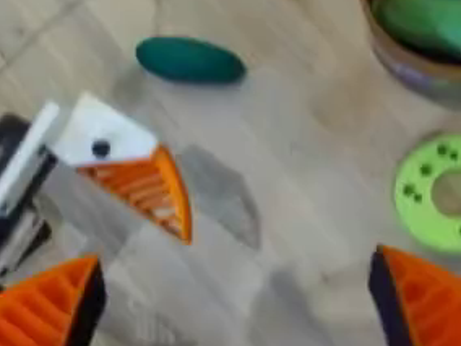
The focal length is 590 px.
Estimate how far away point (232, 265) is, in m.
0.495
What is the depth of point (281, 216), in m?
0.485
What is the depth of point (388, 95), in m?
0.464
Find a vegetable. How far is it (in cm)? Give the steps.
Location: (190, 60)
Opposite edges: (134, 56), (244, 65)
Size in pixels = √((244 − 134)² + (65 − 56)²) = 110 px
Physical size ≈ 9.2 cm
Distance = focal length × physical size / size in pixels = 590 × 9.2 / 110 = 49.3 cm
